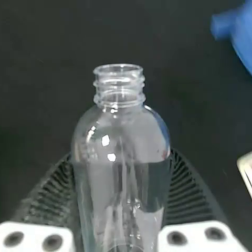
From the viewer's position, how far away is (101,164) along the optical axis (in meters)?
0.108

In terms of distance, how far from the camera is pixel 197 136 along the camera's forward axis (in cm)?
26.3

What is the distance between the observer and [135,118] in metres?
0.107

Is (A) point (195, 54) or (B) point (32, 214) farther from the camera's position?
(A) point (195, 54)

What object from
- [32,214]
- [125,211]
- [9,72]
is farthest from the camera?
[9,72]

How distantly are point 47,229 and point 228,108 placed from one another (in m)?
0.247

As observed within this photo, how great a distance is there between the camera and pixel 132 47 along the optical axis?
0.275 metres

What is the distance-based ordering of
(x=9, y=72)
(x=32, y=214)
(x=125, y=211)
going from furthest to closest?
(x=9, y=72) → (x=125, y=211) → (x=32, y=214)

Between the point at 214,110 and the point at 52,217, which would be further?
the point at 214,110

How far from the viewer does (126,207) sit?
0.366 ft

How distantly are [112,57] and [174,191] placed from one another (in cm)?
20.2

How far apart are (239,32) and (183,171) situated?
8.55 inches

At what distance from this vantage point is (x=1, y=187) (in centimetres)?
23.0

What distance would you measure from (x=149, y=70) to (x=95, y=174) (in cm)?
18.7

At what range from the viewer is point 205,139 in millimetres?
264

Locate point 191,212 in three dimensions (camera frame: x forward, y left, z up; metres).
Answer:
(0.087, -0.024, -0.032)

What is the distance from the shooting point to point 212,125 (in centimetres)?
26.7

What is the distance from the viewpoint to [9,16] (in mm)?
267

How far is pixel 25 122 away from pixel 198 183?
0.196m

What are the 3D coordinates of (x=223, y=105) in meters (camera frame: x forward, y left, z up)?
(0.273, -0.113, 0.024)

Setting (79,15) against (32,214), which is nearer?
(32,214)

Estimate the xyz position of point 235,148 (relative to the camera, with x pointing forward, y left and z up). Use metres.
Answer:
(0.266, -0.124, -0.025)

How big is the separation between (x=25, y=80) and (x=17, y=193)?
4.47 inches
